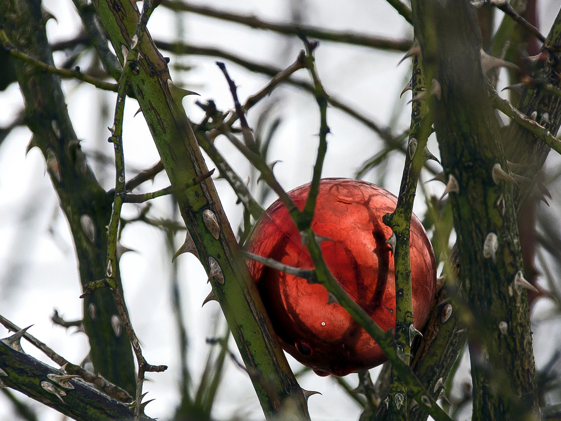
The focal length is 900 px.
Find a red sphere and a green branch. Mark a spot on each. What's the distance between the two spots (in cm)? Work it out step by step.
Red sphere: pixel (349, 268), depth ≈ 32.7 cm
Green branch: pixel (345, 296), depth ≈ 27.4 cm
Gap across the image ≈ 0.8 cm
Depth gap = 32.7 - 27.4 = 5.3 cm
Distance = √(gap across the image² + depth gap²) = √(0.8² + 5.3²) = 5.4 cm
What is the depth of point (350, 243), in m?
0.328
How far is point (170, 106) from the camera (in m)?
0.319
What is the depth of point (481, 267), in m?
0.302
